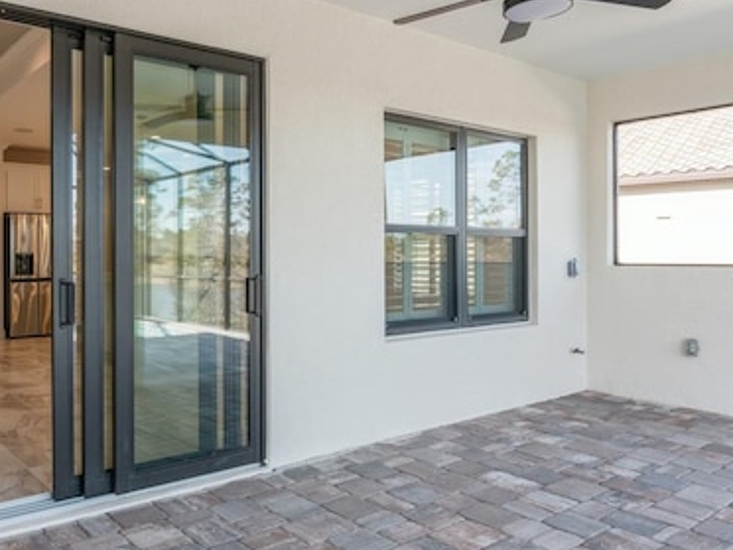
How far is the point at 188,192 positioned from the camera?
11.2 feet

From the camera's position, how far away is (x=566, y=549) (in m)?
2.94

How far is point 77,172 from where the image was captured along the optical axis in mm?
2948

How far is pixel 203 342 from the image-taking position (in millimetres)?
3536

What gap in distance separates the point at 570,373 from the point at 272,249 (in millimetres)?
3422

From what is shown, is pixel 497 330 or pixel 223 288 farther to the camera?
pixel 497 330

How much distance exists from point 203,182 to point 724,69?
4.23 m

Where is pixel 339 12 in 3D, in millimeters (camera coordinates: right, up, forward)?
(-175, 1638, 4052)

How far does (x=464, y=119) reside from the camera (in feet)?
16.3

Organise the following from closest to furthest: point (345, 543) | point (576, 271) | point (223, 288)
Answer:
point (345, 543) < point (223, 288) < point (576, 271)

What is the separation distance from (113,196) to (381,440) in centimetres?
235

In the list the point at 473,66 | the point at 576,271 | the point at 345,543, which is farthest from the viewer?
the point at 576,271

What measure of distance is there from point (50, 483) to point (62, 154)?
171 cm

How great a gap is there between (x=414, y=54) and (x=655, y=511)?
10.1ft

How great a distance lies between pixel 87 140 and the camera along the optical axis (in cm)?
297

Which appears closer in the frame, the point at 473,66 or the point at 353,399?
the point at 353,399

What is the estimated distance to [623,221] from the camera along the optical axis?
20.1 feet

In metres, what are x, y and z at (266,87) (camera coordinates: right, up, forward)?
(-0.57, 1.07, 3.67)

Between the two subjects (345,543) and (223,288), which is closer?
(345,543)

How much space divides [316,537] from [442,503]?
2.45ft

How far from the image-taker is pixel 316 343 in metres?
3.94

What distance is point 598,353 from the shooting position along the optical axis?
20.2 feet

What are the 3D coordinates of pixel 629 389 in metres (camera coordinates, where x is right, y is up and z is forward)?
(2.21, -0.97, 6.00)
